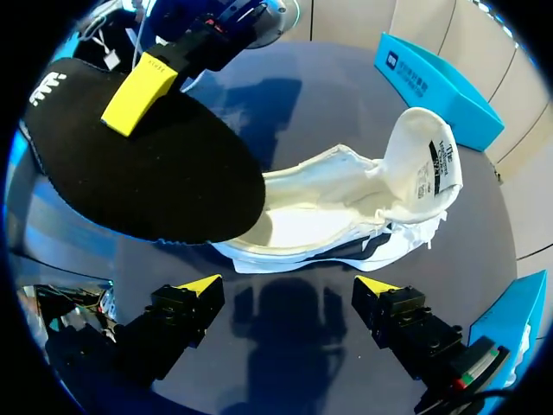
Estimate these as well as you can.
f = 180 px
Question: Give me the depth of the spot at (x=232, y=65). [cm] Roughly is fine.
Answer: 41 cm.

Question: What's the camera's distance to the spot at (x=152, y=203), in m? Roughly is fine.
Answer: 0.06 m.

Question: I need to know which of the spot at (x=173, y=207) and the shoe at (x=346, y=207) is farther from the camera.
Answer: The shoe at (x=346, y=207).

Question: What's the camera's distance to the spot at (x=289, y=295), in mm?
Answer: 198 mm.

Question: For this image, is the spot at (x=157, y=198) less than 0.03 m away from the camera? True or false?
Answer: False.

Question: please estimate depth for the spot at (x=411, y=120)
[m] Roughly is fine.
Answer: 0.08 m.

